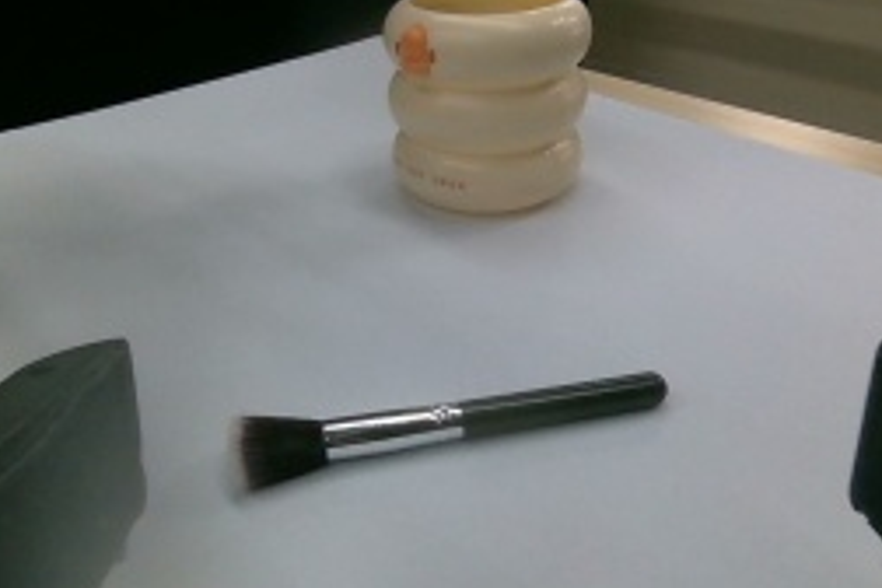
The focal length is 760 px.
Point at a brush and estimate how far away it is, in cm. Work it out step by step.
Location: (288, 446)
Edges: (243, 454), (653, 407)
Span in pixels = sqrt((653 - 243)^2 + (454 - 407)^2) = 413 px
Actual span: about 13.9 cm
Distance from the camera = focal length * actual span / span in pixels = 760 * 13.9 / 413 = 25.6 cm
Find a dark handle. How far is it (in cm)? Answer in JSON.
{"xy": [547, 407], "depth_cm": 25.6}
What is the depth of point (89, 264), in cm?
36.9
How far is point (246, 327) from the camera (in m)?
0.32
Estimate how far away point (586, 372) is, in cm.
28.3
